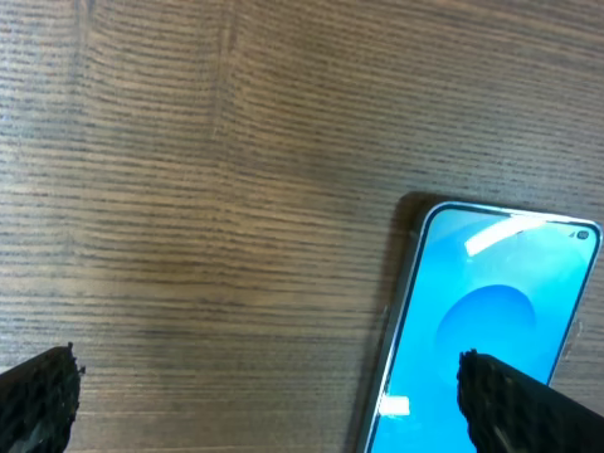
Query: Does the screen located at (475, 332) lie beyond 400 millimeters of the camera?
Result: no
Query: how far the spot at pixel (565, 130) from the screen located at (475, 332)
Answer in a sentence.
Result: distance from the spot at pixel (565, 130) to the screen located at (475, 332) is roughly 7.7 centimeters
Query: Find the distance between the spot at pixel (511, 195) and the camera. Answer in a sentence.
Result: The range from the camera to the spot at pixel (511, 195) is 14.6 centimeters.
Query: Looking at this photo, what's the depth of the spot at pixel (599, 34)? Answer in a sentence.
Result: The camera is separated from the spot at pixel (599, 34) by 14.0 centimeters.
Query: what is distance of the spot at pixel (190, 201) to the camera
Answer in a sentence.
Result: From the lens, the spot at pixel (190, 201) is about 11.8 centimeters away.
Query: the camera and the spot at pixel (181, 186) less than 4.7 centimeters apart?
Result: no
